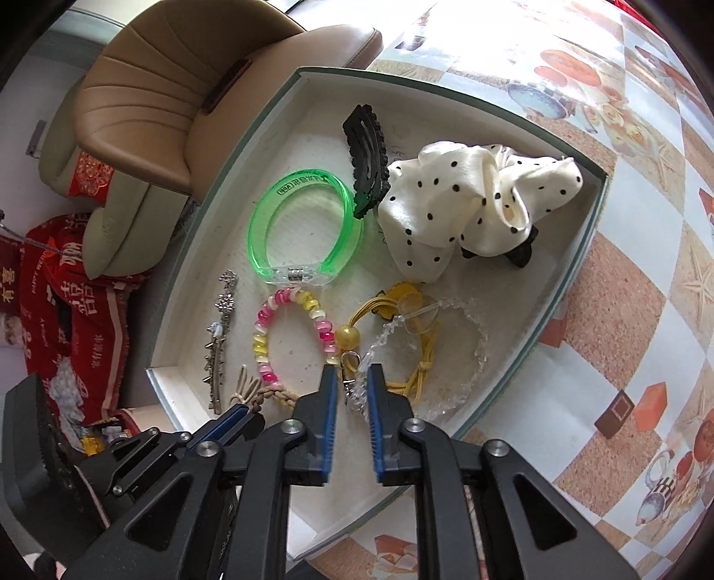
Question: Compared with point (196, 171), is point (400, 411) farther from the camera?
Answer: no

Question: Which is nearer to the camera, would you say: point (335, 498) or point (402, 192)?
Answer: point (402, 192)

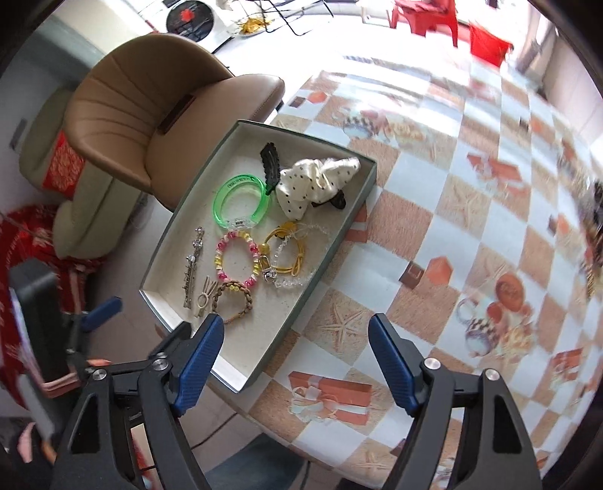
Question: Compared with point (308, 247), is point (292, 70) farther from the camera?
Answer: yes

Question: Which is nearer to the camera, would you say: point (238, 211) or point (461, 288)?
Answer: point (461, 288)

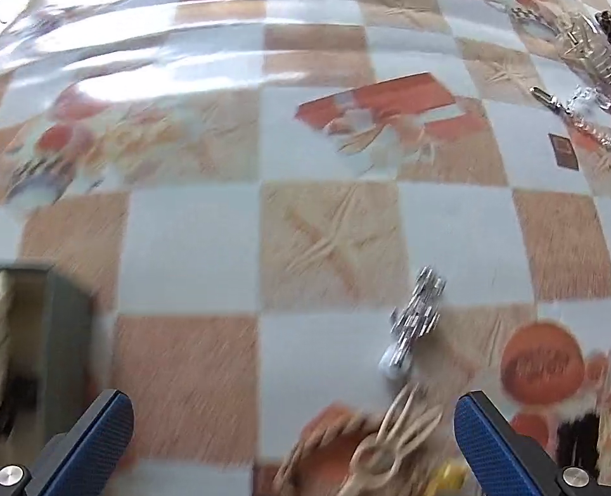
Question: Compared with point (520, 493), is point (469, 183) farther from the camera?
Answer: yes

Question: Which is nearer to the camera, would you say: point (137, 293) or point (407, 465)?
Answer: point (407, 465)

